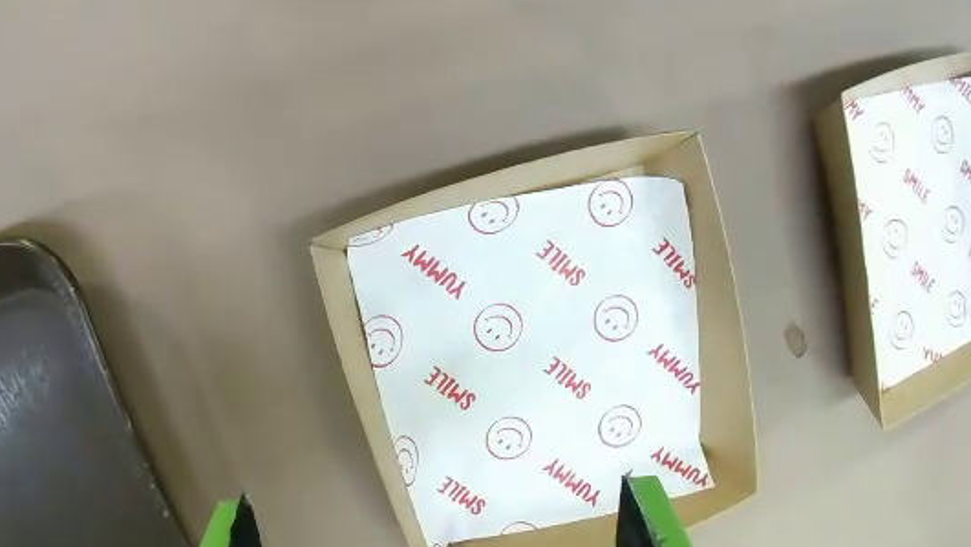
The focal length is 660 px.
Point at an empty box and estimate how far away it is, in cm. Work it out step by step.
Pixel: (533, 366)
Endpoints: (363, 425), (738, 312)
Apparent size = √((738 - 363)² + (425 - 312)²) = 392 px
Actual size ≈ 13.6 cm
Distance from the camera = focal length × actual size / apparent size = 660 × 13.6 / 392 = 22.9 cm
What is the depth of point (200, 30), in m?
0.206
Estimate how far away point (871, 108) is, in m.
0.237
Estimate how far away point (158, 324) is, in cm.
22.3
